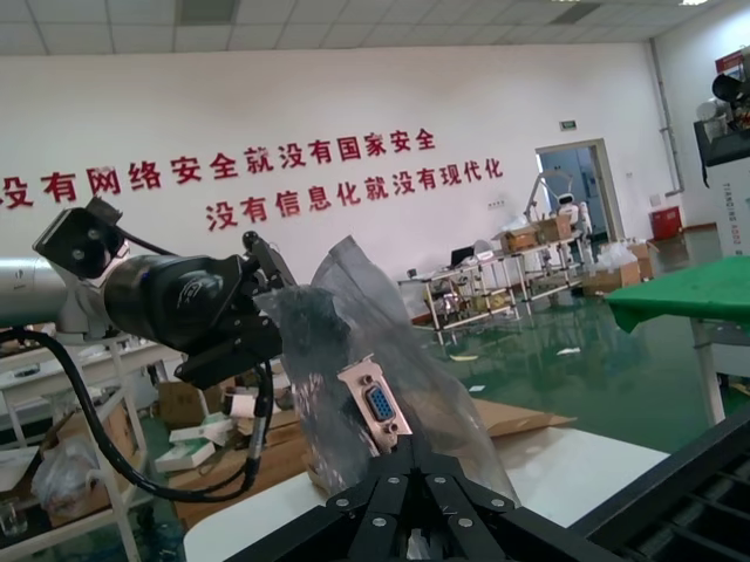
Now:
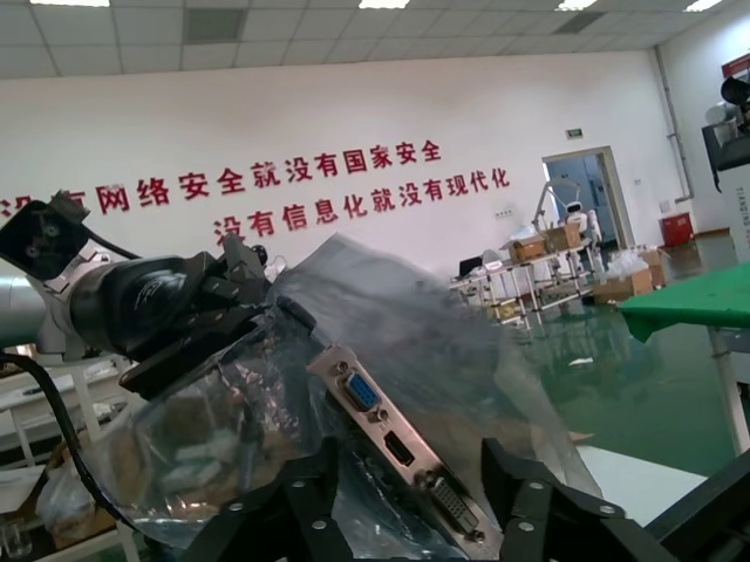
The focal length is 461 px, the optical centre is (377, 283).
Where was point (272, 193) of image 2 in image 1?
[265, 179]
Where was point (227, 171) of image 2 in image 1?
[220, 156]
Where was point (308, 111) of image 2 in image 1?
[303, 97]
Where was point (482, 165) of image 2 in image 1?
[475, 155]
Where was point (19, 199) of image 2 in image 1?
[7, 180]
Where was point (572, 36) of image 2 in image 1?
[568, 27]
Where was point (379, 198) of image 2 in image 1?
[372, 186]
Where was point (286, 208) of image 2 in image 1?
[279, 195]
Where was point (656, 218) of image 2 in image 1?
[646, 211]
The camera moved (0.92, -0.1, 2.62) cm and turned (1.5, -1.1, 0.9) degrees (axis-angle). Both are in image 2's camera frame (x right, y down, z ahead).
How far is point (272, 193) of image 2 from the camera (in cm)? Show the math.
In image 1: (265, 179)
Lens distortion: small
Corrected for the turn = (265, 179) rotated by (-1.5, 1.1, -0.9) degrees = (273, 194)
Disparity in x = 273 - 272 = 1 px, too small to triangulate
Estimated depth ≈ 498.5 cm
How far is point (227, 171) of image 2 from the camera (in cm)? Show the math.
In image 1: (220, 156)
Lens distortion: small
Corrected for the turn = (220, 156) rotated by (-1.5, 1.1, -0.9) degrees = (229, 172)
Disparity in x = 229 - 227 = 2 px, too small to triangulate
Estimated depth ≈ 482.6 cm
